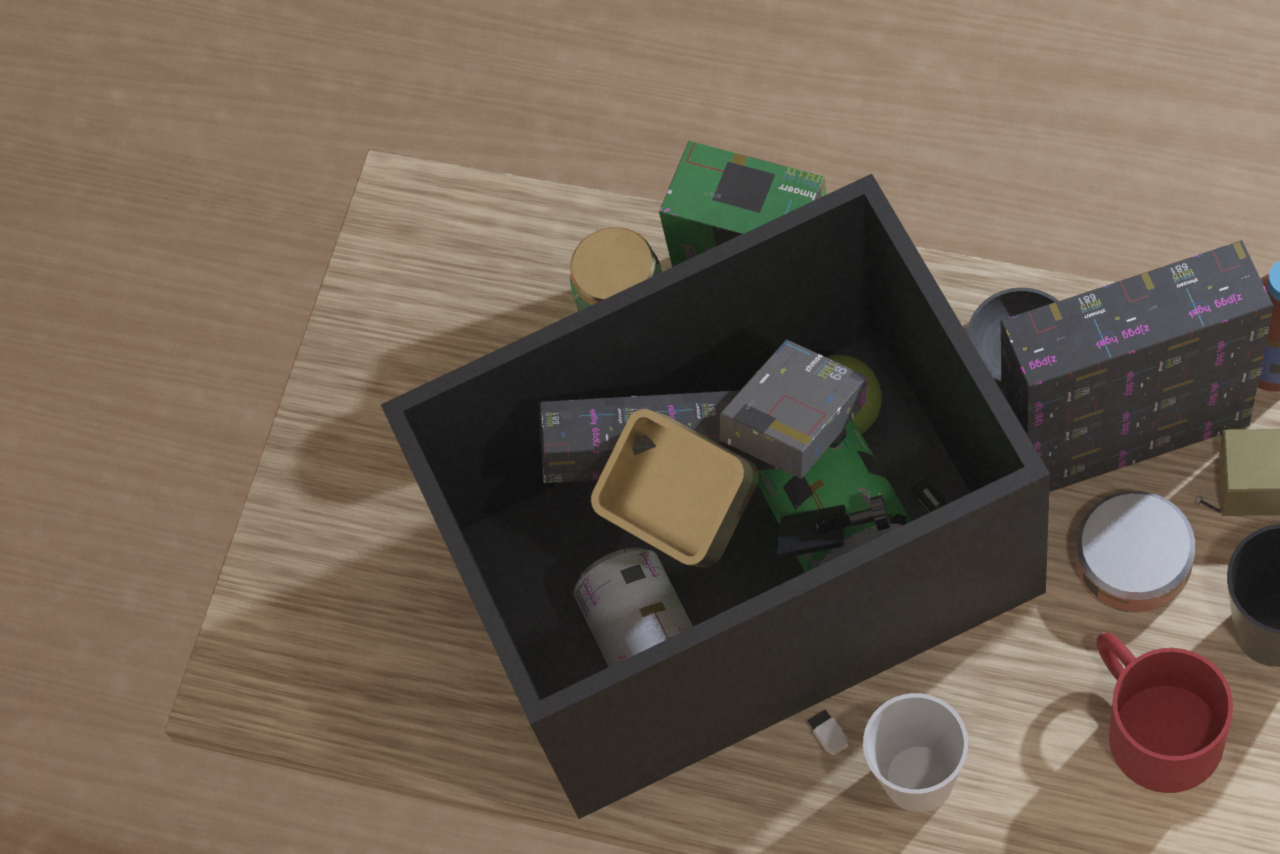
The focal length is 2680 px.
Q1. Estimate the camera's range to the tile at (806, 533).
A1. Approximately 6.1 ft.

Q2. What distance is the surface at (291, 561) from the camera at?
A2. Approximately 6.7 ft.

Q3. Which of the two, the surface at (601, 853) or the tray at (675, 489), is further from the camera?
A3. The surface at (601, 853).

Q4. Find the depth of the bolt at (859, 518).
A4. Approximately 6.1 ft.

